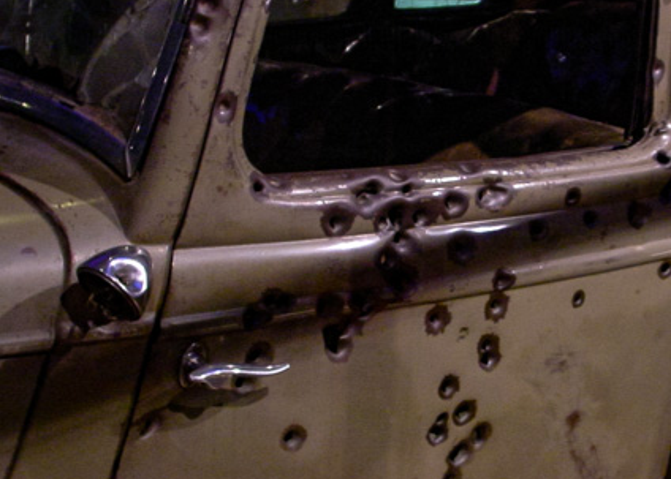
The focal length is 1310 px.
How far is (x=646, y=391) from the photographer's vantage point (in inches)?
84.3

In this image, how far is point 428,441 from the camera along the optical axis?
1880 millimetres

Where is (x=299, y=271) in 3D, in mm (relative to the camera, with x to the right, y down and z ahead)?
(-45, 41, 1719)

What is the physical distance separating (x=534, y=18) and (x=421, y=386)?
890 mm

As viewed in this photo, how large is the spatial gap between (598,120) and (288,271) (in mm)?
697

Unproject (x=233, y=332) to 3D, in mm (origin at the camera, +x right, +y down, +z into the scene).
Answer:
(-128, 118, 1681)

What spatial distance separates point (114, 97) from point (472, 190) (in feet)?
1.68

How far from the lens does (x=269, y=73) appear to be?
207 cm

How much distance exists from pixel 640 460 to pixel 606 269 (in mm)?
392

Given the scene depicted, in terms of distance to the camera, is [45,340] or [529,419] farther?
[529,419]

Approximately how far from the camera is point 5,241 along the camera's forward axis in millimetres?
1609

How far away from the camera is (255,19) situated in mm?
1698

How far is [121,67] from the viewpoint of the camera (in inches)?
71.0

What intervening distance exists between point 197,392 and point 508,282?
498mm

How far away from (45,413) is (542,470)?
812 millimetres

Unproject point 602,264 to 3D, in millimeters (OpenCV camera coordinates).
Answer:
(410, 39, 1996)

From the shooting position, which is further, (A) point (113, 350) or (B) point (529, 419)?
(B) point (529, 419)

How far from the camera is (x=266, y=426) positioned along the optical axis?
5.67 ft

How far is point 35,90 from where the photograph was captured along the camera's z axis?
186 centimetres

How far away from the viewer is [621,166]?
6.62 ft
